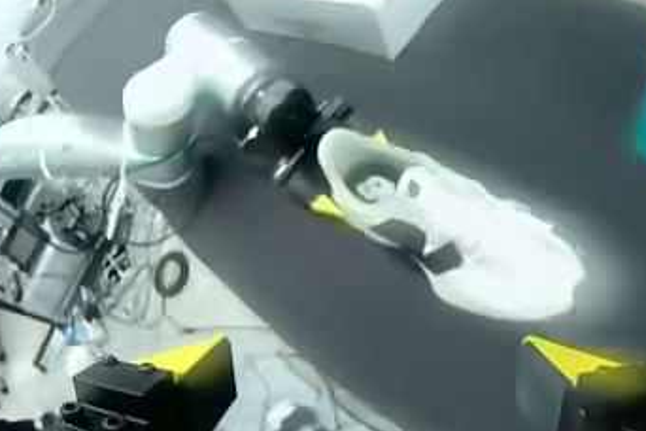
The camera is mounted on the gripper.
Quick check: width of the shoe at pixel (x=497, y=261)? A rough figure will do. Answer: 9 centimetres
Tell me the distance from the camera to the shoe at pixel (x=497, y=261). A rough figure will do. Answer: 34 centimetres
